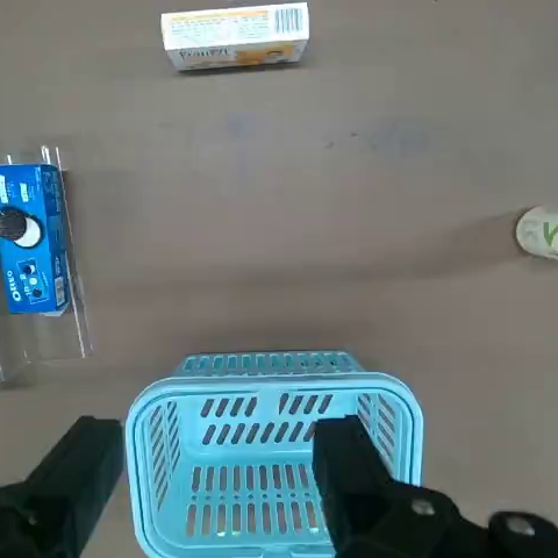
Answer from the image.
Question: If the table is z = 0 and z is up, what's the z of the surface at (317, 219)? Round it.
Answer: 0 inches

